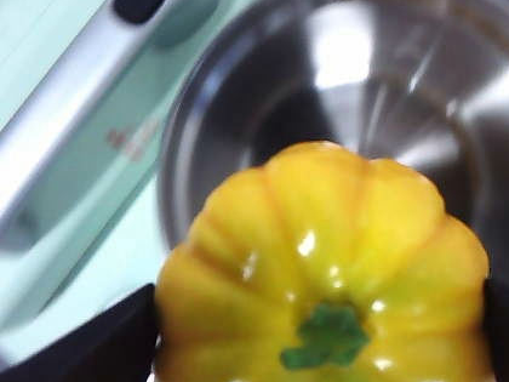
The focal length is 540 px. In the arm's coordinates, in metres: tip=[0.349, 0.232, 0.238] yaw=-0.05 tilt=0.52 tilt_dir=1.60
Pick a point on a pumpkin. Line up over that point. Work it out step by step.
Pumpkin: pixel (322, 346)
Where the gripper would land: (324, 300)
Offset right in the picture ≈ 0.000 m
Offset up in the picture ≈ -0.005 m
Picture right, in the arm's axes = (cos(yaw), sin(yaw)) = (cos(-0.05), sin(-0.05)) = (0.999, -0.050)
Picture up, in the arm's axes = (-sin(yaw), cos(yaw)) = (0.050, 0.999)
Move = offset right × picture right + offset up × picture up = 0.000 × (0.999, -0.050) + (-0.005) × (0.050, 0.999) = (0.000, -0.005) m
Goal = tip + move = (0.349, 0.232) + (0.000, -0.005) = (0.349, 0.227) m
Length of the move = √(0.000² + (-0.005)²) = 0.005 m
Already lined up (within 0.02 m)? 0.005 < 0.02, so yes
